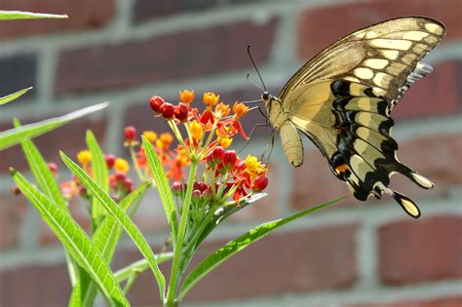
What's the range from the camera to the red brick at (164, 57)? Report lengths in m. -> 1.141 metres
